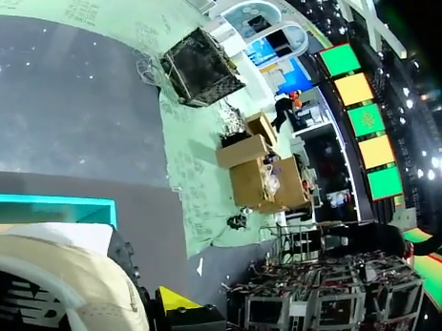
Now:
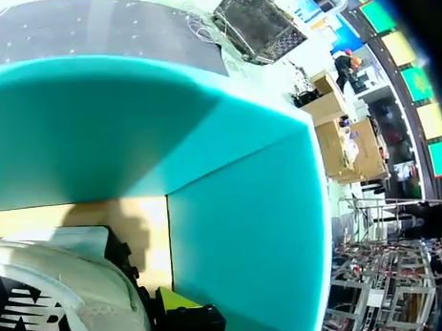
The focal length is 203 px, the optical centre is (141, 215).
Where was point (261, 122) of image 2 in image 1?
[93, 206]
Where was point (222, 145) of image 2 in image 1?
[87, 209]
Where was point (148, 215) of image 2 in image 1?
[67, 231]
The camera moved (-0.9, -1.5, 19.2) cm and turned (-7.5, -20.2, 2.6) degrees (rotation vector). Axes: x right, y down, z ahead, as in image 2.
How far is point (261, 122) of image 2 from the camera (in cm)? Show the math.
Match in image 1: (93, 206)
Lens distortion: too large to triangulate
Depth by eye ≈ 4.9 cm
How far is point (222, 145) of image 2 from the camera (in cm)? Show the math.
Match in image 1: (87, 209)
Lens distortion: too large to triangulate
Depth by eye ≈ 6.8 cm
